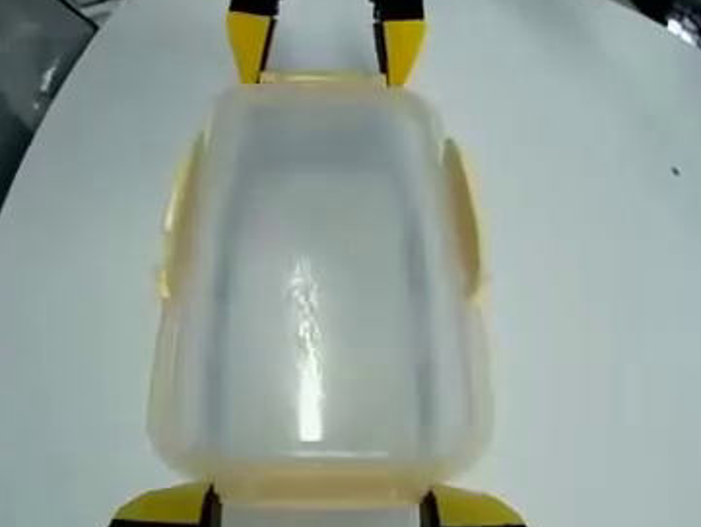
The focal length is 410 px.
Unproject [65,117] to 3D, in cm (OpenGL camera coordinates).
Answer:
(-23.3, 13.0, -27.0)

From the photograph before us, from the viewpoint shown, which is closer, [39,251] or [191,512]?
[191,512]

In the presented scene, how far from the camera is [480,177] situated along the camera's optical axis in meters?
0.262

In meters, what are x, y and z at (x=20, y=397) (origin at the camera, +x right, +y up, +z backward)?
(-0.181, -0.070, -0.164)

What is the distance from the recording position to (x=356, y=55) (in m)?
0.319

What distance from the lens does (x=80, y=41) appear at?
0.338m

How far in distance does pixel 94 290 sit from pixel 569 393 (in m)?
0.272

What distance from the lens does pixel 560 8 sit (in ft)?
1.547

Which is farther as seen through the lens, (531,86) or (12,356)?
(531,86)

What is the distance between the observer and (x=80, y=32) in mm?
334

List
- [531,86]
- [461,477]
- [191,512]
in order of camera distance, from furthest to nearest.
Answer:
1. [531,86]
2. [461,477]
3. [191,512]

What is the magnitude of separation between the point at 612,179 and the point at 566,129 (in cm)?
5.8

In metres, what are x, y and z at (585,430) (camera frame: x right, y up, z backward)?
(0.132, -0.087, -0.187)

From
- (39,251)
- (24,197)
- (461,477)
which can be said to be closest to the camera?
(461,477)

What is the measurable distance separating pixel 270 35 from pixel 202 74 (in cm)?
15.1

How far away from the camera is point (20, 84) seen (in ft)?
0.918

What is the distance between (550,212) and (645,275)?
3.48 inches

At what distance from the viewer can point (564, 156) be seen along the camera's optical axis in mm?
288

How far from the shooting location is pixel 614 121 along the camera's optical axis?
0.331 meters

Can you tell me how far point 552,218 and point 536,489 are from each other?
6.65 inches

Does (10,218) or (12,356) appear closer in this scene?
(12,356)

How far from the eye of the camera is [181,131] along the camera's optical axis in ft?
0.858

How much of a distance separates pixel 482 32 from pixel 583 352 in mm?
339
